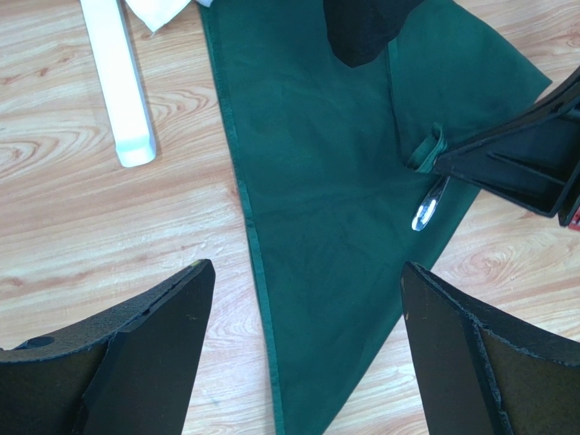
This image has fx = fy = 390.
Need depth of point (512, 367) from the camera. 6.6 centimetres.
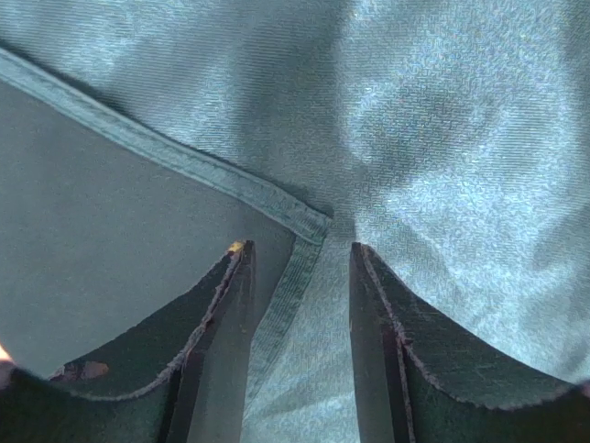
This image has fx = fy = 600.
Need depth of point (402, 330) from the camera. 9.1 centimetres.
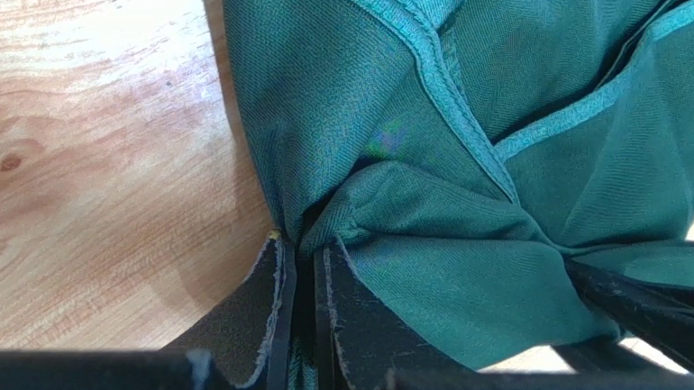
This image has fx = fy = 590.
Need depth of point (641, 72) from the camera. 20.8 centimetres.
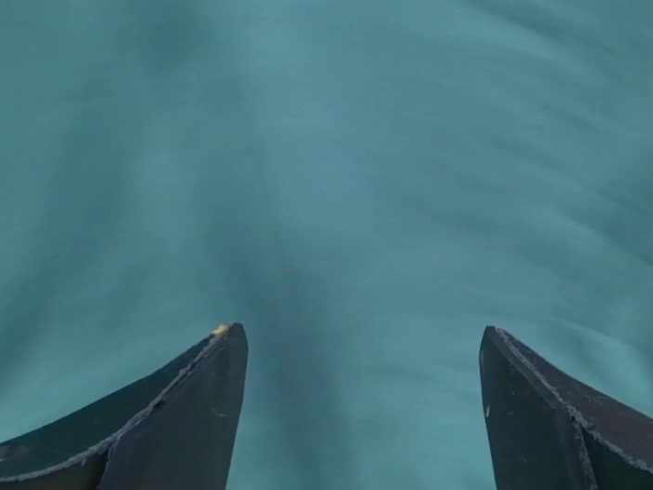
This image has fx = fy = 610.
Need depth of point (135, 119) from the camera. 26.3 centimetres.
